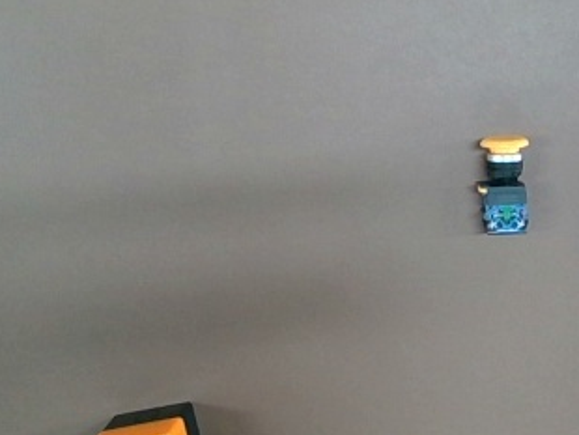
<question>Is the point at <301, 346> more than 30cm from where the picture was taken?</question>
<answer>Yes.</answer>
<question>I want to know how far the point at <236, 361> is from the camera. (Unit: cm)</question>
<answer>63.7</answer>
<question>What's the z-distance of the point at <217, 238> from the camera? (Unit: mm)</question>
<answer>621</answer>
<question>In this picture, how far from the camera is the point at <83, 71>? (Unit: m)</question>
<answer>0.613</answer>
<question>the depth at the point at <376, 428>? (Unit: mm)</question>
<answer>630</answer>
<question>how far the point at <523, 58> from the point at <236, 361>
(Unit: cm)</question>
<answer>35.1</answer>
